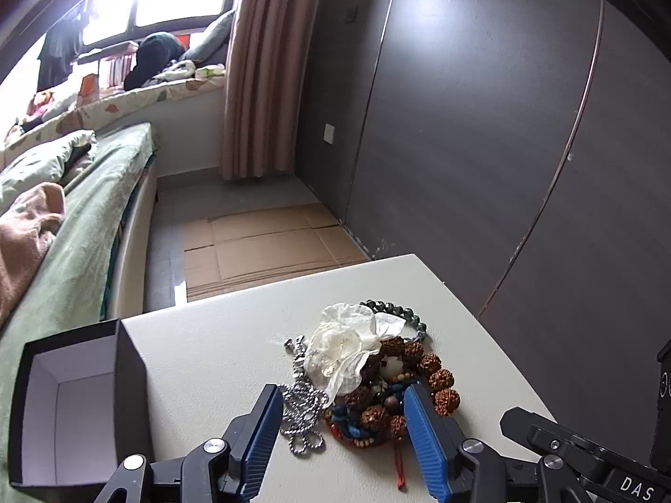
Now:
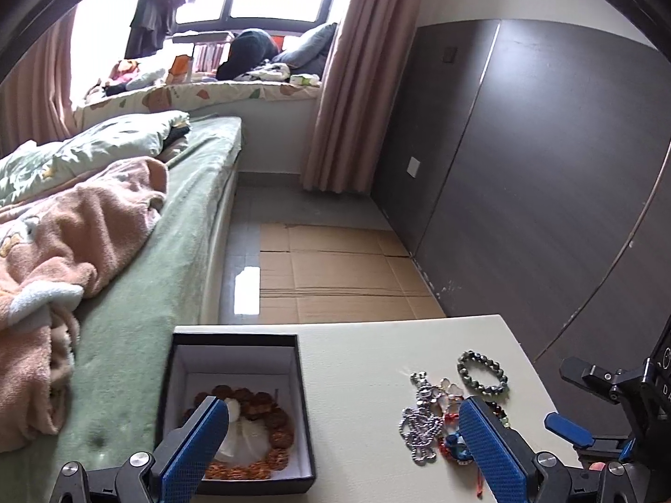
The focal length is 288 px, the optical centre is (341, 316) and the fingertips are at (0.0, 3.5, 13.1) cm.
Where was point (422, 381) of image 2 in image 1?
[299, 347]
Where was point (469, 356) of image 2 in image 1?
[367, 307]
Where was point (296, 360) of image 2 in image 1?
[129, 346]
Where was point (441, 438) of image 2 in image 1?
[329, 417]
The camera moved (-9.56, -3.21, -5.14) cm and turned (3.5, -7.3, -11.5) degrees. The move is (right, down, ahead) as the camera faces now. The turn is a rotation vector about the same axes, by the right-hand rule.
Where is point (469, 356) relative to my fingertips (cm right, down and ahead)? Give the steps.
Same point in image 1: (367, 307)
Lens distortion: too large to triangulate
Estimated depth ~ 32.2 cm
Right of the camera ~ 15.5 cm
Down from the camera ~ 4.9 cm
From the fingertips = (right, down, depth) - fingertips = (15.5, 4.9, 32.2) - (0.0, 3.5, 13.1) = (15.5, 1.4, 19.1) cm
Between the fingers? no
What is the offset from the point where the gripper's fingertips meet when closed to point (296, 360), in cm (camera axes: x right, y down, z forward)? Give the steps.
Same point in image 1: (129, 346)
Lens distortion: too large to triangulate
Estimated depth ~ 21.5 cm
Right of the camera = (x - centre x) * depth / focal length = (296 - 341) * 21.5 / 288 = -3.4 cm
Down from the camera = (y - centre y) * depth / focal length = (360 - 316) * 21.5 / 288 = 3.3 cm
From the fingertips = (right, down, depth) - fingertips = (-3.4, 3.3, 21.5) - (0.0, 3.5, 13.1) = (-3.4, -0.2, 8.4) cm
Between the fingers? no
